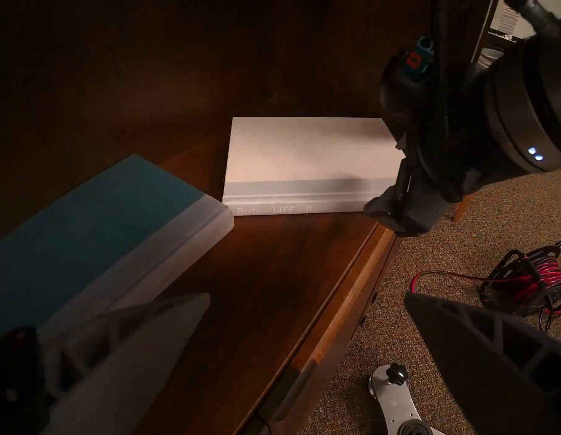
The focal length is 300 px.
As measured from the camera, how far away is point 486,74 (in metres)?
0.150

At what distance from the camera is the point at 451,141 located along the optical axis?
0.173 m

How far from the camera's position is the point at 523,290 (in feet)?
3.007

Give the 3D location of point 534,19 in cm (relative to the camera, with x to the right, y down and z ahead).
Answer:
(11.2, -9.0, 10.2)

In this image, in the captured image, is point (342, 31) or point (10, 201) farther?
point (342, 31)

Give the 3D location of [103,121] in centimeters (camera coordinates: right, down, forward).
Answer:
(-19.2, -10.3, 31.1)

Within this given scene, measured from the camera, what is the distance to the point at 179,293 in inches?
10.53

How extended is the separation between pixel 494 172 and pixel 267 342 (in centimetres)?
20.5

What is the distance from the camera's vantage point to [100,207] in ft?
0.975

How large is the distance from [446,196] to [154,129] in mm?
339

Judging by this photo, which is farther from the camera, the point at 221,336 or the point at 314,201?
the point at 314,201

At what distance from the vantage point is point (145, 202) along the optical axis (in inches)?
12.00

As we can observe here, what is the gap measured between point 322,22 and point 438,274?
1.092 meters

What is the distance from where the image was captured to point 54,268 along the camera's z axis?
244 millimetres

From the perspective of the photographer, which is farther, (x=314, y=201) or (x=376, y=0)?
(x=376, y=0)

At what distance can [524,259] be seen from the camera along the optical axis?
88.2 centimetres

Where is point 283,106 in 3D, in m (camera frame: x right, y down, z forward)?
(0.004, -0.198, 0.528)

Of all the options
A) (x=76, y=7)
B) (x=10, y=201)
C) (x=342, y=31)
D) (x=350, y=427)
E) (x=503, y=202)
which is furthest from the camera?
(x=503, y=202)

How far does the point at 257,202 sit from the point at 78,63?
8.73 inches

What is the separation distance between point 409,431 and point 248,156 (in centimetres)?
82.0

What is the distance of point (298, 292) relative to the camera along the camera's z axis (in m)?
0.270

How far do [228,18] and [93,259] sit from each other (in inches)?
13.33

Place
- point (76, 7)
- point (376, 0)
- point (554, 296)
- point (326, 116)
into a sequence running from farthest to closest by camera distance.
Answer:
point (554, 296) → point (326, 116) → point (376, 0) → point (76, 7)
